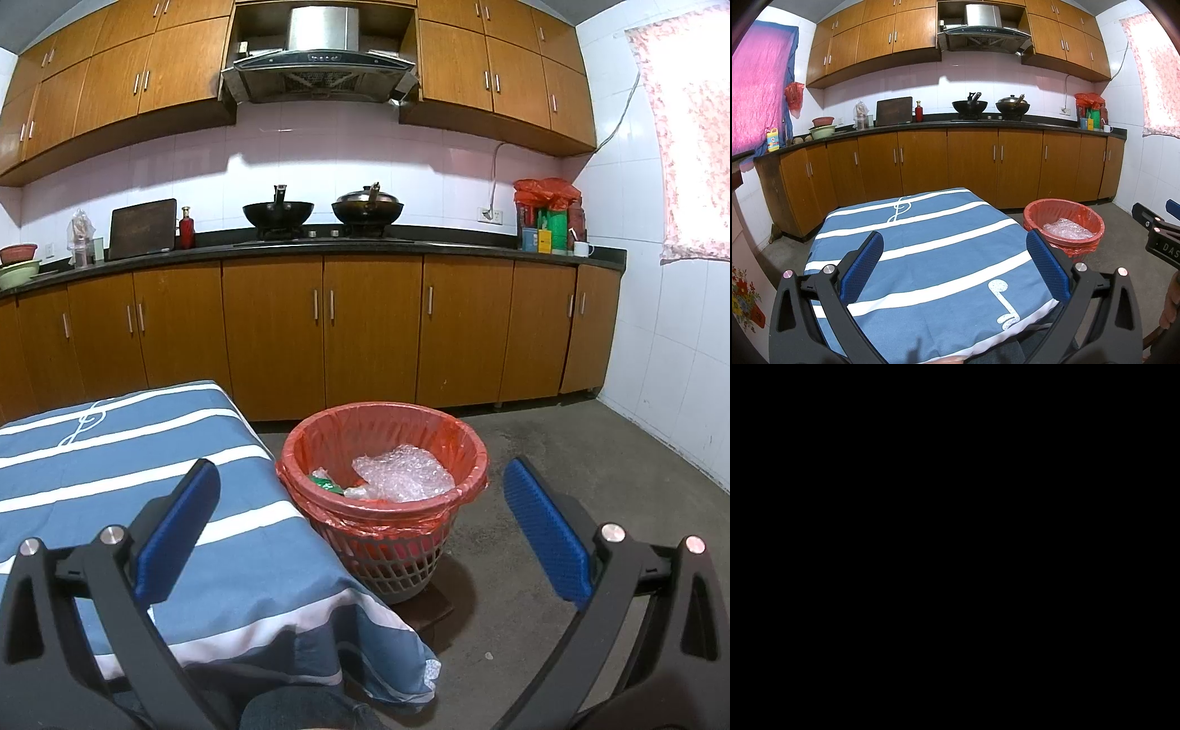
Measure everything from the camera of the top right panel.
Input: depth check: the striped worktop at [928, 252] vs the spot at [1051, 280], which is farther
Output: The striped worktop at [928, 252]
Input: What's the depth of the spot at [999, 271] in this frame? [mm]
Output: 286 millimeters
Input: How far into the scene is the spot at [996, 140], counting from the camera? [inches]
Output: 48.6 inches
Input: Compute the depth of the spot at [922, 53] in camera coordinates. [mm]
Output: 1274 millimeters
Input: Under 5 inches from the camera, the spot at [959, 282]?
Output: No
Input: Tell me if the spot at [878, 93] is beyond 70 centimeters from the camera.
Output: Yes
